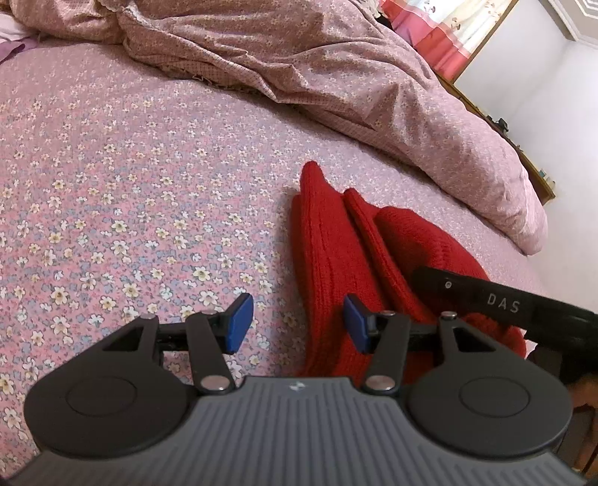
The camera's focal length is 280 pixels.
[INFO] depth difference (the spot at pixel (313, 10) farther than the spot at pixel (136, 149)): 4.3 inches
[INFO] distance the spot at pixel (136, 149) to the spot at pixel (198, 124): 3.8 inches
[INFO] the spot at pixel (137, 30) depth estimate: 11.6 inches
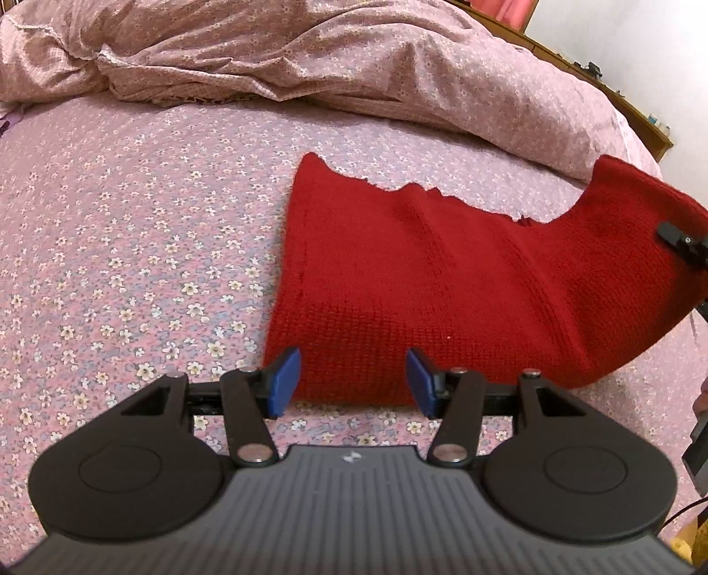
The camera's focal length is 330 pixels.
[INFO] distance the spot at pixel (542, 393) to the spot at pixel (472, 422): 1.2 inches
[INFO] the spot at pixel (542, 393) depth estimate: 3.3 inches
